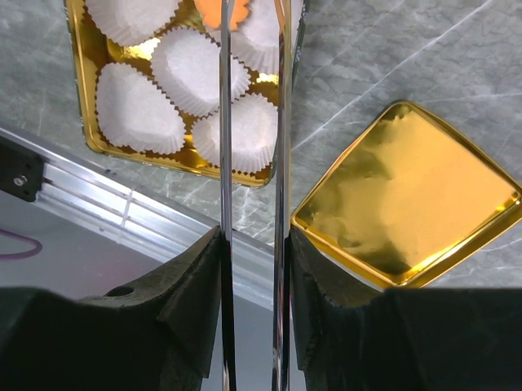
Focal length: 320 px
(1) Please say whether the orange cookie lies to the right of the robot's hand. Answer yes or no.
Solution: no
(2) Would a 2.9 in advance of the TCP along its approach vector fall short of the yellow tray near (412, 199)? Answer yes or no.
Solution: yes
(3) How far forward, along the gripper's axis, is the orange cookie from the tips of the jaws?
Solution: 6.9 in
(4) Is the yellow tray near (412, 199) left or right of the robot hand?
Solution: right
